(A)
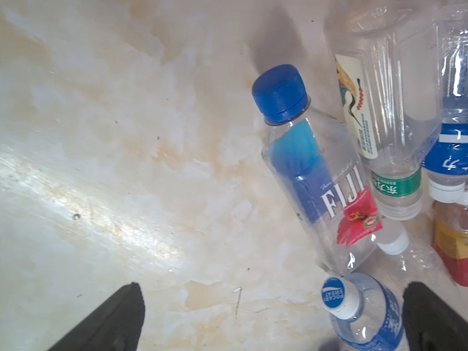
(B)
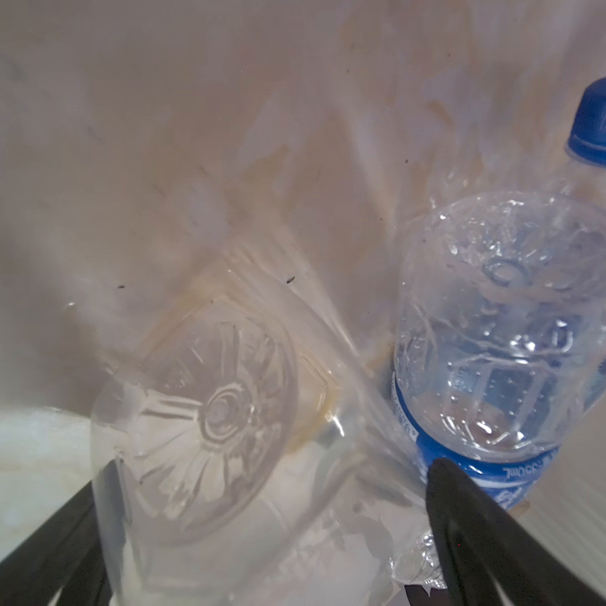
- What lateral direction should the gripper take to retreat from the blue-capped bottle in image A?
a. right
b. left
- b
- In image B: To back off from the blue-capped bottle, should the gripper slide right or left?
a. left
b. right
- a
